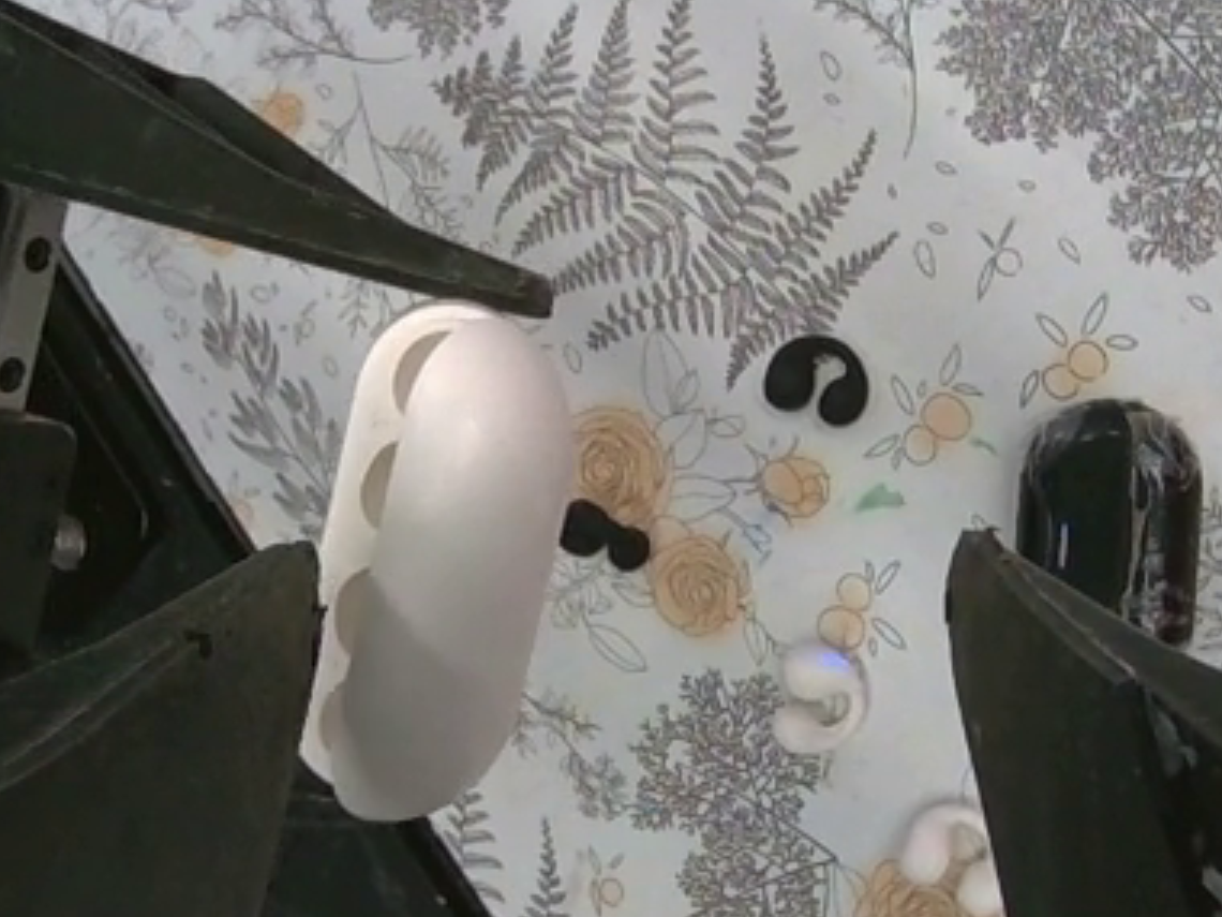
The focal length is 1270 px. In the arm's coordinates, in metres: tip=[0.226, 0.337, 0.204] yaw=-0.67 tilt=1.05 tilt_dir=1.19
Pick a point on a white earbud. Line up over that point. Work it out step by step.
White earbud: pixel (824, 683)
Going straight down, the gripper lands at: (976, 561)
Gap right in the image: about -0.036 m
Gap up in the image: about -0.030 m
Image right, in the arm's axes = (cos(yaw), sin(yaw)) = (cos(-0.67), sin(-0.67)) = (0.784, -0.621)
Image up, in the arm's axes = (-sin(yaw), cos(yaw)) = (0.621, 0.784)
Move = gap right * image right + gap up * image up = -0.036 * (0.784, -0.621) + (-0.030) * (0.621, 0.784) = (-0.047, -0.001) m
Target = tip + move = (0.226, 0.337) + (-0.047, -0.001) = (0.179, 0.336) m
Distance to move = sqrt((-0.047)^2 + (-0.001)^2) = 0.047 m
Already lined up (within 0.02 m)? 0.047 >= 0.02, so no
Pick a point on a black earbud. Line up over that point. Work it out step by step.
Black earbud: pixel (789, 378)
Going straight down, the gripper lands at: (976, 561)
Gap right in the image: about -0.044 m
Gap up in the image: about 0.048 m
Image right, in the arm's axes = (cos(yaw), sin(yaw)) = (cos(-0.67), sin(-0.67)) = (0.784, -0.621)
Image up, in the arm's axes = (-sin(yaw), cos(yaw)) = (0.621, 0.784)
Move = gap right * image right + gap up * image up = -0.044 * (0.784, -0.621) + 0.048 * (0.621, 0.784) = (-0.005, 0.065) m
Target = tip + move = (0.226, 0.337) + (-0.005, 0.065) = (0.221, 0.402) m
Distance to move = sqrt((-0.005)^2 + 0.065^2) = 0.065 m
Already lined up (within 0.02 m)? 0.065 >= 0.02, so no
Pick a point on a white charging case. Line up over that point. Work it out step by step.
White charging case: pixel (455, 474)
Going straight down, the gripper lands at: (976, 561)
Gap right in the image: about -0.019 m
Gap up in the image: about 0.011 m
Image right, in the arm's axes = (cos(yaw), sin(yaw)) = (cos(-0.67), sin(-0.67)) = (0.784, -0.621)
Image up, in the arm's axes = (-sin(yaw), cos(yaw)) = (0.621, 0.784)
Move = gap right * image right + gap up * image up = -0.019 * (0.784, -0.621) + 0.011 * (0.621, 0.784) = (-0.008, 0.020) m
Target = tip + move = (0.226, 0.337) + (-0.008, 0.020) = (0.218, 0.357) m
Distance to move = sqrt((-0.008)^2 + 0.020^2) = 0.022 m
Already lined up (within 0.02 m)? 0.022 >= 0.02, so no
